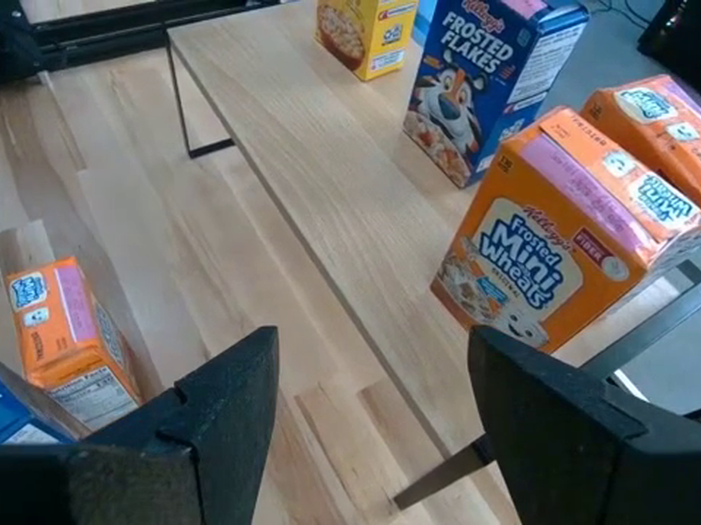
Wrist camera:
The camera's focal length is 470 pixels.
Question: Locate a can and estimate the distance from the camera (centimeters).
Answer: no can in this image

